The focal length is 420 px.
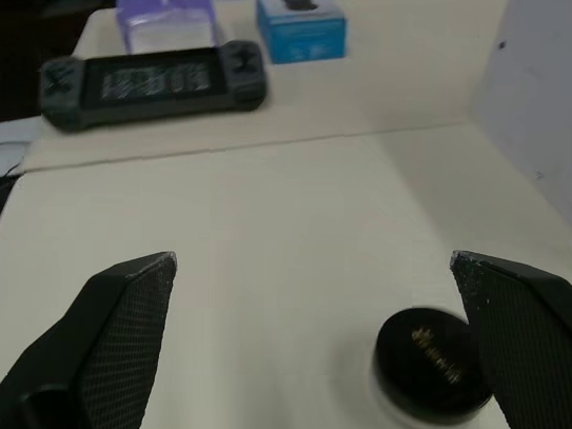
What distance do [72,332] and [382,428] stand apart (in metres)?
0.163

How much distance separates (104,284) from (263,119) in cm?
33.4

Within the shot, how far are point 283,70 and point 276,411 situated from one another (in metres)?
0.370

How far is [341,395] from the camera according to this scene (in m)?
0.196

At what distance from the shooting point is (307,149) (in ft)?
1.168

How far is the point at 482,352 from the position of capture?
0.088m

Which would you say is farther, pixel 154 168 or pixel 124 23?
pixel 124 23

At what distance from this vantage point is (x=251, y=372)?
20.6cm

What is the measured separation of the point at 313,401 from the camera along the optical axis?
0.637ft

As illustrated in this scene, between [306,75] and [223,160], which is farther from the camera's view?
[306,75]

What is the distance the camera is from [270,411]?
19.2 cm

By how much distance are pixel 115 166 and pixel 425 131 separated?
27.0 centimetres

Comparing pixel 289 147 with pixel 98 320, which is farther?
pixel 289 147

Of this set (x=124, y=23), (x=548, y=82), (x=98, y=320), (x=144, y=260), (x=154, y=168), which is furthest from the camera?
(x=124, y=23)

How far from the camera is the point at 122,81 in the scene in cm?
39.2

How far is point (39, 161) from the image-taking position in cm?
35.2

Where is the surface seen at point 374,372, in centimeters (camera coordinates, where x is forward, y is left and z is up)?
(19.2, -4.1, -7.4)

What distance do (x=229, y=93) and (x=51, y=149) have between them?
0.167 m

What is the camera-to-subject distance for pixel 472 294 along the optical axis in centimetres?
9.4

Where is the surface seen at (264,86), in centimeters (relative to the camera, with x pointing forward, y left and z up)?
(38.3, 2.0, 11.7)

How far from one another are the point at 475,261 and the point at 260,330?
0.499 feet

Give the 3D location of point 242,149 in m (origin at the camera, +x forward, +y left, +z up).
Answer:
(0.361, 0.038, 0.057)

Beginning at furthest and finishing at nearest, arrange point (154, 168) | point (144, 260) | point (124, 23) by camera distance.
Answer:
point (124, 23) > point (154, 168) > point (144, 260)
